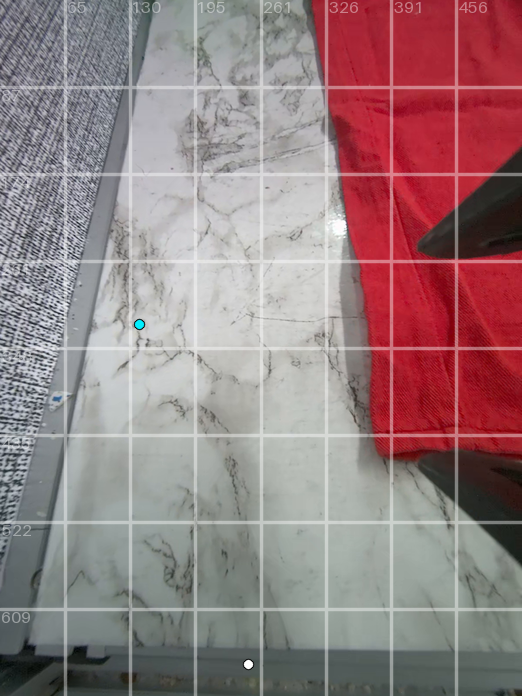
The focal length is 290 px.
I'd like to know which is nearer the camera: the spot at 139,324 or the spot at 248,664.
The spot at 248,664.
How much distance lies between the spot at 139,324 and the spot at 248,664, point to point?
208 millimeters.
